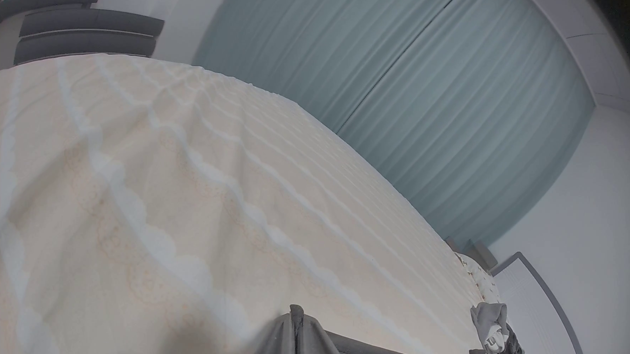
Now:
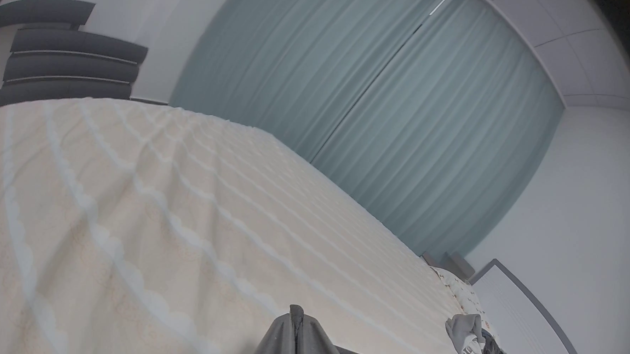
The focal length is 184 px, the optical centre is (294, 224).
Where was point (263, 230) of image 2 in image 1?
[295, 181]
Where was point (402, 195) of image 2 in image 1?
[429, 174]
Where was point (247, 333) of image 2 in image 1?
[280, 292]
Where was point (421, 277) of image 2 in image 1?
[447, 260]
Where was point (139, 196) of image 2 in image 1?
[153, 129]
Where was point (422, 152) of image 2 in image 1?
[452, 130]
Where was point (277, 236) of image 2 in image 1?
[311, 189]
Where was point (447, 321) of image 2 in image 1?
[472, 308]
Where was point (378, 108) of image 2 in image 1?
[409, 81]
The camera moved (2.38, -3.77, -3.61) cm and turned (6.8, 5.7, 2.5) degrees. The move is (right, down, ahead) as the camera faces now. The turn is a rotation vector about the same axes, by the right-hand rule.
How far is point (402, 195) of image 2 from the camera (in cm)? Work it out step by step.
Match in image 1: (429, 174)
Lens distortion: too large to triangulate
Estimated depth ≈ 139.6 cm
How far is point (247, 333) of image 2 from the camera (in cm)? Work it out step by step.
Match in image 1: (280, 292)
Lens distortion: too large to triangulate
Estimated depth ≈ 14.6 cm
